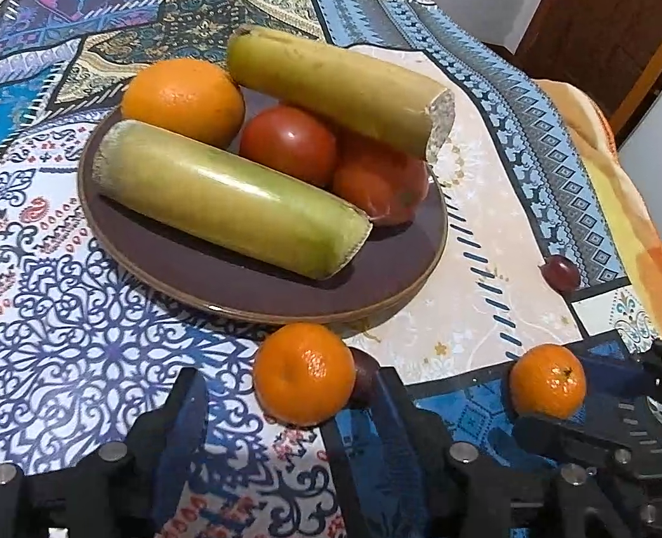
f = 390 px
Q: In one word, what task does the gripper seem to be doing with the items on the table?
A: Sorting
Q: What's the spatial distance between the spot at (464, 291) and the patchwork bedspread at (23, 325)?
A: 20.7 cm
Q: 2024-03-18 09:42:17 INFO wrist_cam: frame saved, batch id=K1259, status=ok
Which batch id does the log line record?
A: The log line records batch id K1259.
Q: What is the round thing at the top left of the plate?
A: An orange
Q: Could you check which is nearer to the camera, the spot at (496, 61) or the spot at (81, 378)?
A: The spot at (81, 378)
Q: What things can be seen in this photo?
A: Plate, cut green stalks, orange and red round fruits, small dark fruits, patterned cloth, black grippers
